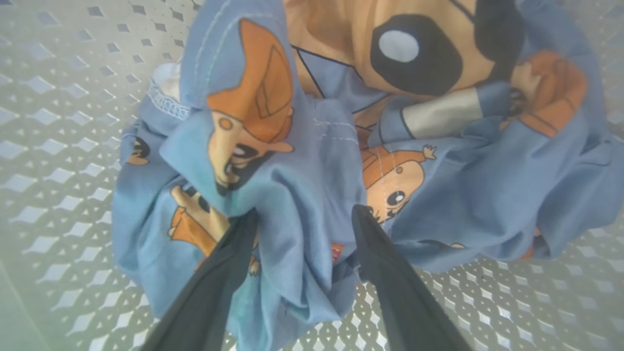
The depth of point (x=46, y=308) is 10.1 cm.
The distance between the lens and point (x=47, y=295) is 10.3 cm.
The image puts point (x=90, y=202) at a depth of 12.5 cm.
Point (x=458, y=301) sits 15.3 cm from the camera.
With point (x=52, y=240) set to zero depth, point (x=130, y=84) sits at 2.7 cm.
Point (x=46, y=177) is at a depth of 10.7 cm.
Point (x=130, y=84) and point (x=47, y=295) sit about 11.2 cm from each other.
